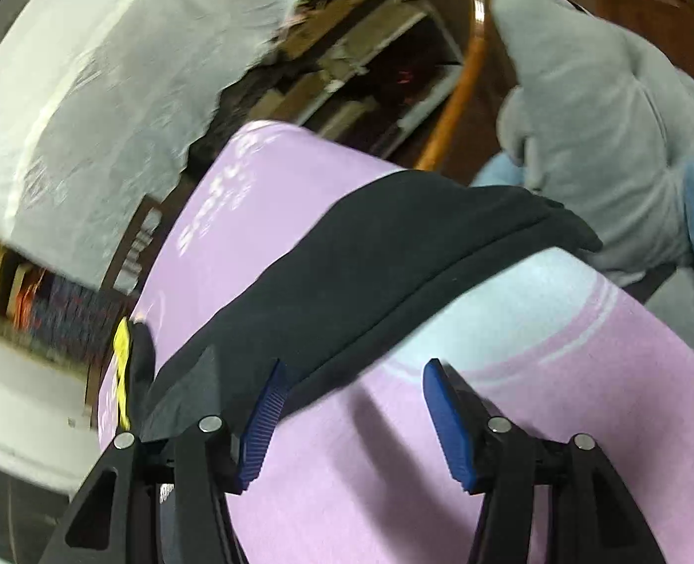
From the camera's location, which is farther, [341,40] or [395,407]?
[341,40]

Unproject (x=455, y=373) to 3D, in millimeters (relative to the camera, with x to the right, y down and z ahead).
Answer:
(48, 41, 126)

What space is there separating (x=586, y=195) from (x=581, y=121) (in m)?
0.063

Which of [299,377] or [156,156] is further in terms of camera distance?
[156,156]

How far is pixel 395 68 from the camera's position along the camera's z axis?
1152 millimetres

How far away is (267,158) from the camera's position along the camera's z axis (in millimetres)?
391

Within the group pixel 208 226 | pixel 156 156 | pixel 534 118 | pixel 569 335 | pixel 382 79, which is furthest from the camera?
pixel 382 79

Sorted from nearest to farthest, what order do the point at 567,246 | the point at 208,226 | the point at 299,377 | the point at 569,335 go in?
the point at 569,335 < the point at 567,246 < the point at 299,377 < the point at 208,226

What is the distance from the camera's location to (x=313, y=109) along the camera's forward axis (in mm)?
1085

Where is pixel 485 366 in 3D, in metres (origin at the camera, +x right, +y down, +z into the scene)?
(0.060, 0.036, 0.118)

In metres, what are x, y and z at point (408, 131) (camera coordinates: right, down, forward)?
(0.293, -0.735, 1.342)

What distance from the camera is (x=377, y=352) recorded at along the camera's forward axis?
0.514 feet

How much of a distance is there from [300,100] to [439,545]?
1.281 metres

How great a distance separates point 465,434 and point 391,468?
7.1 cm

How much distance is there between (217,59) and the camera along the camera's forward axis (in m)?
0.780

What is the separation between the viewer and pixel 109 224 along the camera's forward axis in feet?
2.863

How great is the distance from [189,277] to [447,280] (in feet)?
1.318

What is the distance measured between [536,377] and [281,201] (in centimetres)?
27.8

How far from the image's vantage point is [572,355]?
0.313 feet

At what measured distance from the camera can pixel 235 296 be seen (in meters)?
0.292

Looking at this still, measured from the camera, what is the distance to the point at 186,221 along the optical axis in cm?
54.5

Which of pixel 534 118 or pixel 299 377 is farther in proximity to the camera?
pixel 534 118

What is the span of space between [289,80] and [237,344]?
44.95 inches
